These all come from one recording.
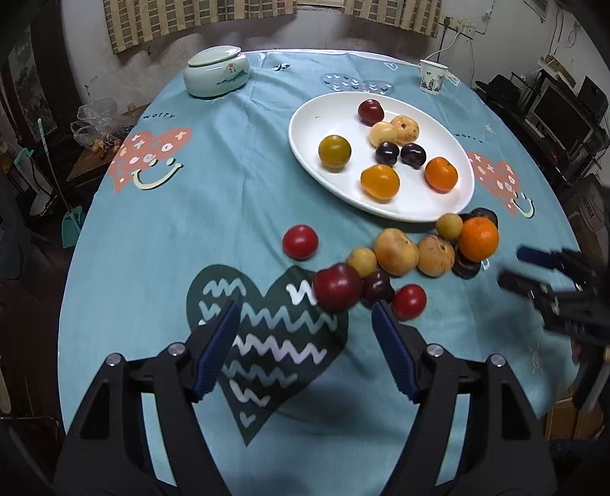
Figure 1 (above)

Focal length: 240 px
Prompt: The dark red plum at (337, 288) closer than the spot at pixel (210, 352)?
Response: No.

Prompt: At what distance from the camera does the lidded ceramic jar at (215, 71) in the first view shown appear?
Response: ~317 mm.

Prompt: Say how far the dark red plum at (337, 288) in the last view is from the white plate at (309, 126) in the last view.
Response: ~230 mm.

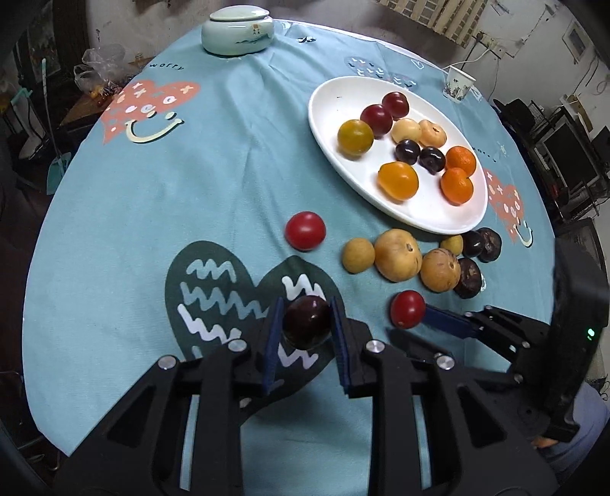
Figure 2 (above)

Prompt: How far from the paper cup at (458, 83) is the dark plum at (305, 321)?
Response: ~590 mm.

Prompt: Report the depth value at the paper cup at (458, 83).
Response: ~357 mm.

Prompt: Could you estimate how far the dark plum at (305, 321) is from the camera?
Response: ~115 mm.

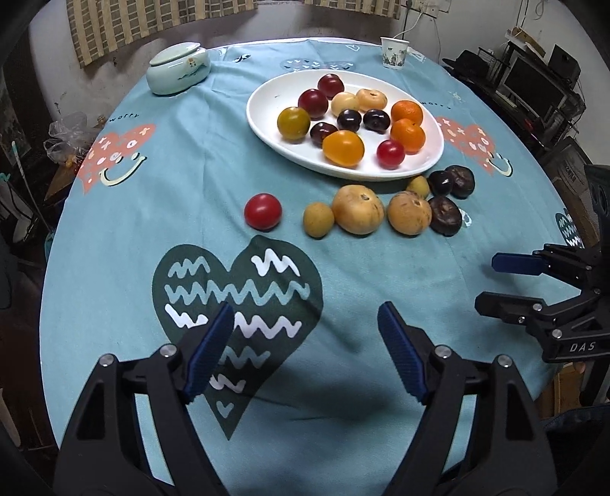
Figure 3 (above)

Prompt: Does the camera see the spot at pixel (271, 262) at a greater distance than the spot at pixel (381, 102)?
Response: No.

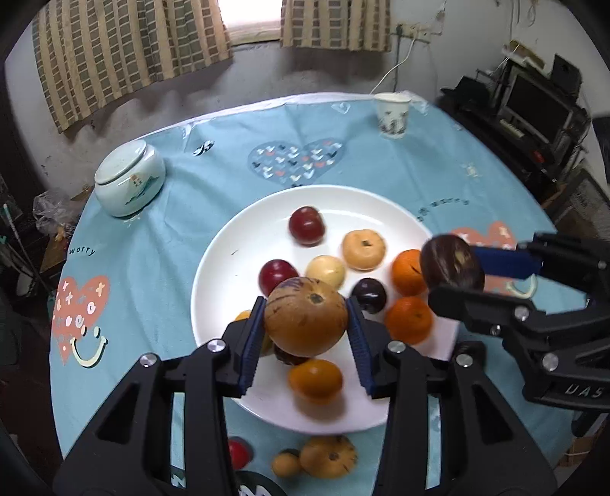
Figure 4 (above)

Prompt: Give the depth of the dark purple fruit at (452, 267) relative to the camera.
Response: ~99 mm.

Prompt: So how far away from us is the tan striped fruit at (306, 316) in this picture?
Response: ~98 mm.

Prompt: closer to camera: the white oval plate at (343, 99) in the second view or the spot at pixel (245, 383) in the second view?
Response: The spot at pixel (245, 383) in the second view.

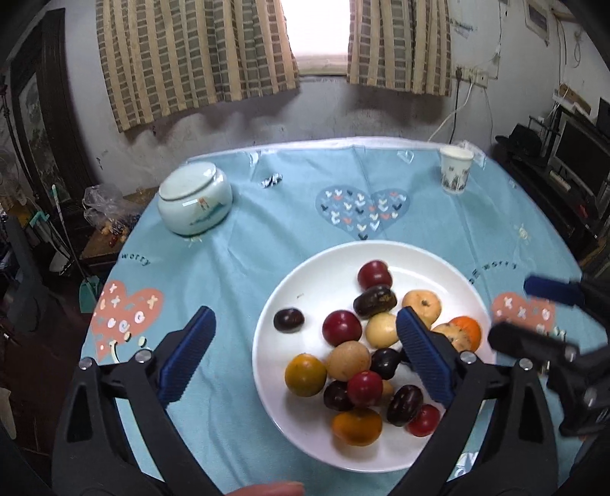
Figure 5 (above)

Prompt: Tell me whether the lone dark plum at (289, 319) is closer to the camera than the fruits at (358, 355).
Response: No.

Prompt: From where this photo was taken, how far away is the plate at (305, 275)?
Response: ~266 mm.

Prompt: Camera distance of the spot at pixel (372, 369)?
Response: ~187 mm.

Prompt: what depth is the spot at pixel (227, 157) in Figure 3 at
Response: ~241 mm.

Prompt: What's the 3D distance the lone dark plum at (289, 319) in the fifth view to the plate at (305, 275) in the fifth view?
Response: ~58 mm.

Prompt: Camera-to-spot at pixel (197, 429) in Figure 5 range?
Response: ~162 mm.

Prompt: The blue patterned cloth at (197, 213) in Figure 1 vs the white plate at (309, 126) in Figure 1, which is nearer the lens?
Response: The blue patterned cloth.

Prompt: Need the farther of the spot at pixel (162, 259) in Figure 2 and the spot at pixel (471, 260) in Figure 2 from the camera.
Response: The spot at pixel (471, 260) in Figure 2.

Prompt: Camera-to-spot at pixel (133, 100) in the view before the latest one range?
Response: ~665 mm.

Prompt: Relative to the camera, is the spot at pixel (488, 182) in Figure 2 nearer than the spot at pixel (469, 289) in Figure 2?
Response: No.

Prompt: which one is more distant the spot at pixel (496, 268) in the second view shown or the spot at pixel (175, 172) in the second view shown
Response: The spot at pixel (496, 268) in the second view shown.

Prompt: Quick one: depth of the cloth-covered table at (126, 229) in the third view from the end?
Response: ~189 mm.

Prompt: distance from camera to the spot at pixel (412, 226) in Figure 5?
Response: ~345 mm.

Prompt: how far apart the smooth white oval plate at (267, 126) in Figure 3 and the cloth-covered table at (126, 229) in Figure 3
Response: ~199 mm.

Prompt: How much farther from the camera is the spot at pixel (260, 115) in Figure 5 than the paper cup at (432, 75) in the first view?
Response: 516 mm.

